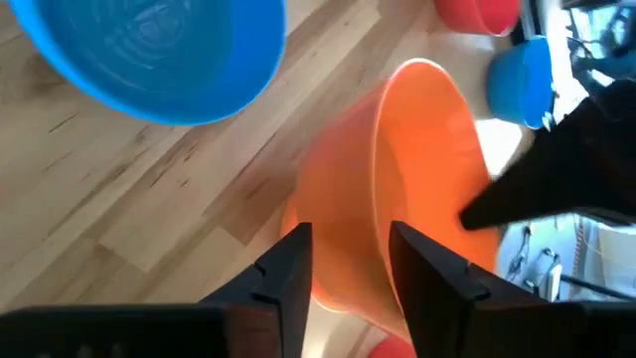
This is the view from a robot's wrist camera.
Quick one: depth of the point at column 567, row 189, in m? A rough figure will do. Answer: Approximately 0.13 metres.
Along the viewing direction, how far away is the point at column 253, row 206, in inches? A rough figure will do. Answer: Depth: 9 inches.
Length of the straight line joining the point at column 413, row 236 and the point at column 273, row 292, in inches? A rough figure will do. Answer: Looks like 2 inches.
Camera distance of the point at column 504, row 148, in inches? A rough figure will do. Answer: That's 19 inches.
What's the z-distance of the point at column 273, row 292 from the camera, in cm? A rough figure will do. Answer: I'd say 6 centimetres.
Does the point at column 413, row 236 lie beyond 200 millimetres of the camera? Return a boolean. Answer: False
